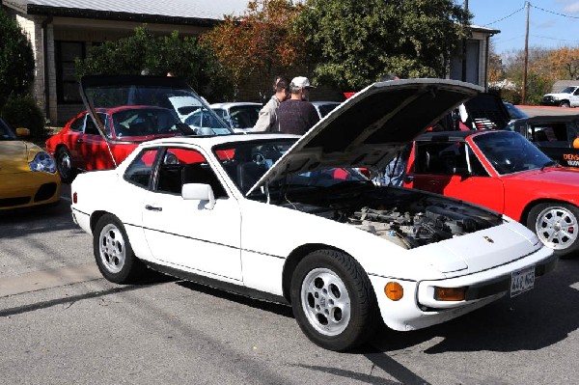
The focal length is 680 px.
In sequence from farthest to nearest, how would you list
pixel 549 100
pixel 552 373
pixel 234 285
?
pixel 549 100, pixel 234 285, pixel 552 373

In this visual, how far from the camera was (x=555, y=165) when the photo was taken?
7785 millimetres

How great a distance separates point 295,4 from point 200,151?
17.2 metres

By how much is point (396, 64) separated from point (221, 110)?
8.39 m

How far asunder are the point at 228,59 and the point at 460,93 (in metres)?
14.4

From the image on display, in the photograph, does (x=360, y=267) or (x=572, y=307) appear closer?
(x=360, y=267)

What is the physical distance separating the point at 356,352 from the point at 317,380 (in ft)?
1.63

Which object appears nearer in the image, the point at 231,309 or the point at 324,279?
the point at 324,279

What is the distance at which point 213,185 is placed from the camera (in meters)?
5.34

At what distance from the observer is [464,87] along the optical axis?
18.0 feet

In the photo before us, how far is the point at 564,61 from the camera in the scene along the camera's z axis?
252 feet

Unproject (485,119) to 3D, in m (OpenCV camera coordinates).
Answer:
(3.35, -1.25, 11.66)

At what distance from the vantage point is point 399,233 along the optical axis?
4.56 m

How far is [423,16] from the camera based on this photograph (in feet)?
67.2

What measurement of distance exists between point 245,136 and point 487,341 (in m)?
2.52

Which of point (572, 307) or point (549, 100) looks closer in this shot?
point (572, 307)

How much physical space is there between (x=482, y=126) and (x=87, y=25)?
1406 cm

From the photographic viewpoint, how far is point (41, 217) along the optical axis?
9133 millimetres

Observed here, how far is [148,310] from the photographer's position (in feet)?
17.7

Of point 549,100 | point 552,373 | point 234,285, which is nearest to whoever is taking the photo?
point 552,373

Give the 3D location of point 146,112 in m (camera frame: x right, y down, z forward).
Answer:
(-2.10, -1.17, 9.98)

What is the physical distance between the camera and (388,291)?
4168 mm

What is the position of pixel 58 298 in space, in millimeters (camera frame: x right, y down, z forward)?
(-1942, 892, 5738)
